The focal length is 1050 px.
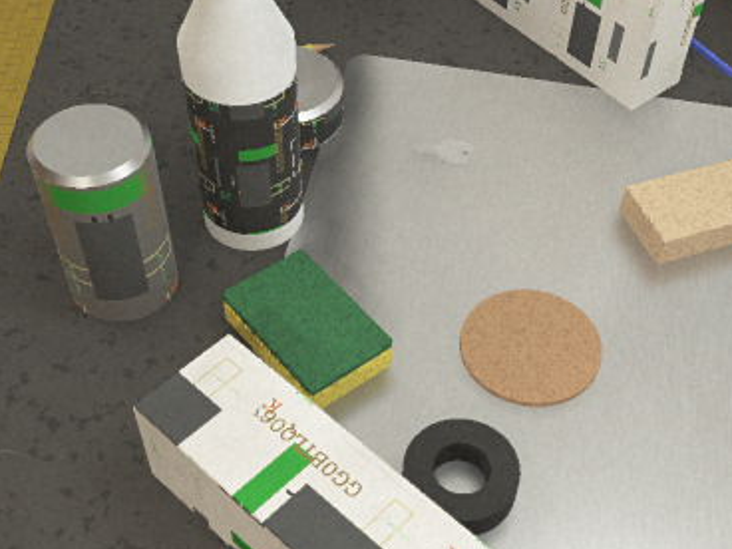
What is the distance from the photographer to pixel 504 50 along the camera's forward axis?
32.91 inches

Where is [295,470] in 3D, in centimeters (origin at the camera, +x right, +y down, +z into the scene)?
(-3.4, 9.5, 50.4)

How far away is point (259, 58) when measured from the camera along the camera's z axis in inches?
23.02

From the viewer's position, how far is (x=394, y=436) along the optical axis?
1.962 feet

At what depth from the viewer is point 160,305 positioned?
651 mm

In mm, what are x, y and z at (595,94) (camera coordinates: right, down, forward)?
(175, -137, 801)

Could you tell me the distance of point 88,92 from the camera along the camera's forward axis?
0.79 m

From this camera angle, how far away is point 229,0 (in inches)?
22.43

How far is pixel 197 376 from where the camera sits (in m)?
0.54

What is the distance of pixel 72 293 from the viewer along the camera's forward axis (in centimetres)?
65.0

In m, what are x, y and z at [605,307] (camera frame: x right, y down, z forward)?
(0.153, 0.021, 0.664)

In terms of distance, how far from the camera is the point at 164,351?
0.64 meters
